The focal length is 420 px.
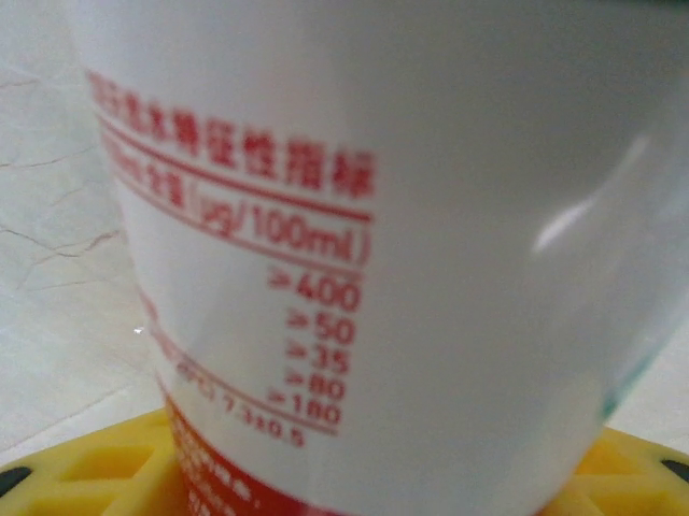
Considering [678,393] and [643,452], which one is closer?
[643,452]

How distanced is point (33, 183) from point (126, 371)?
2.55 inches

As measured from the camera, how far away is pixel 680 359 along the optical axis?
140 mm

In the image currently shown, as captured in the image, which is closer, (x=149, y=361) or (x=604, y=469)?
(x=604, y=469)

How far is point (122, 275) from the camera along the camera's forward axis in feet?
0.392

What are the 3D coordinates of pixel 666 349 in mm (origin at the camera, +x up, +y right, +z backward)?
(-30, 107, -136)

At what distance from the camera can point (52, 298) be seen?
123mm

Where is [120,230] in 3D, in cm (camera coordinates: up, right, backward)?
(0.8, -5.9, -11.3)

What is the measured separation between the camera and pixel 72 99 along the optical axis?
0.096 m

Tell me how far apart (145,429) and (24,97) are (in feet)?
0.263

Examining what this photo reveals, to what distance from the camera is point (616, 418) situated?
15.3 centimetres

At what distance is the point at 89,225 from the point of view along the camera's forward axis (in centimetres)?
11.2

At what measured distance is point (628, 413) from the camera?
0.152 m

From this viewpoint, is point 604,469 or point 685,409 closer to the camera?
point 604,469

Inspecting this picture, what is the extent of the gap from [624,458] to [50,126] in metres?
0.132

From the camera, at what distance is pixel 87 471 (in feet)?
0.201

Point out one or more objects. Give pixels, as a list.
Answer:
- white label [355, 215]
